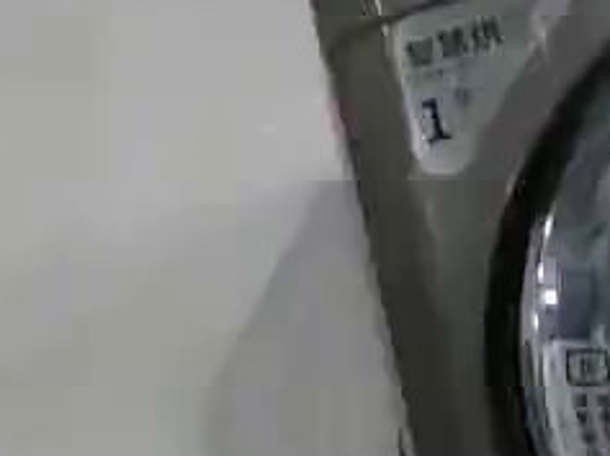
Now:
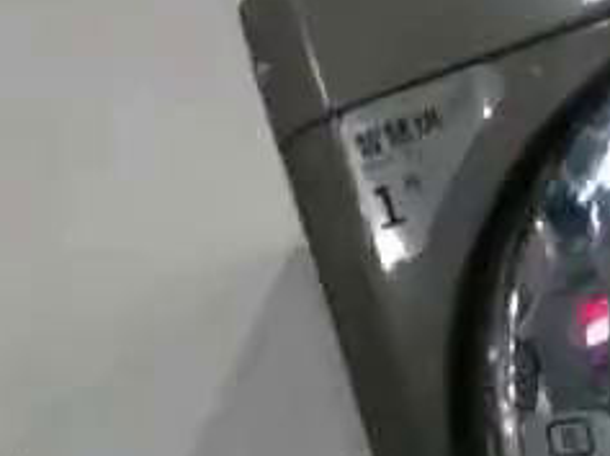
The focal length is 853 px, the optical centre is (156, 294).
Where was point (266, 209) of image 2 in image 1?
[304, 136]
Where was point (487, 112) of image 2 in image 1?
[550, 25]
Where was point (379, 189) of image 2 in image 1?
[427, 102]
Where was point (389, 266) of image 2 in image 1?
[433, 181]
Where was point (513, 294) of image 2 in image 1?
[552, 216]
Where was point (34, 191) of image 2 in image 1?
[69, 104]
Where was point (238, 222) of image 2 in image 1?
[274, 148]
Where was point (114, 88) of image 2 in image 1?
[157, 2]
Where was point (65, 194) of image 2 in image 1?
[100, 109]
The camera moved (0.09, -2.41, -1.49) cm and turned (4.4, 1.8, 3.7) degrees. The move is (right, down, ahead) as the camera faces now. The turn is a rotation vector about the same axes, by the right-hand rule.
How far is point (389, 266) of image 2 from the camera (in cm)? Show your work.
Same point in image 1: (433, 181)
Lens distortion: small
Without the rotation = (433, 181) rotated by (-4.4, -1.8, -3.7) degrees = (396, 231)
Disparity in y = 231 − 266 = -35 px
Pixels from centre = 231 − 294 = -63 px
Depth = (focal length × move down − pixels from centre × move ahead) / disparity = (853 × (-2.41) − (-63) × (-1.49)) / (-35) = (-2055.73 − 93.87) / (-35) = -2149.6 / (-35) = 61.4 cm
